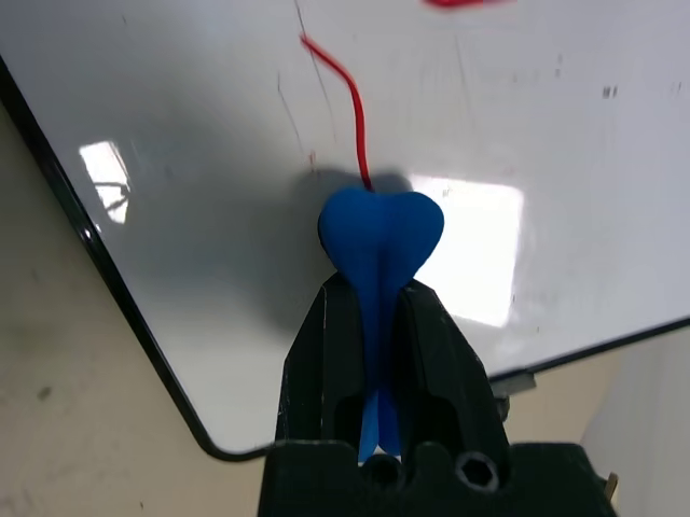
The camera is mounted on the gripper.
the point at <580, 200> vs the blue eraser at <383, 231> closest: blue eraser at <383, 231>
depth reading for the point at <242, 95> (cm): 11
camera depth of the point at <530, 145> (cm): 13
the point at <342, 421> distance to camera (cm): 8
camera proximity the point at <203, 204> vs the point at <287, 411>: point at <287, 411>
Euclidean the point at <203, 204>–the blue eraser at <383, 231> (cm): 5
depth to the point at <111, 329> (cm): 12
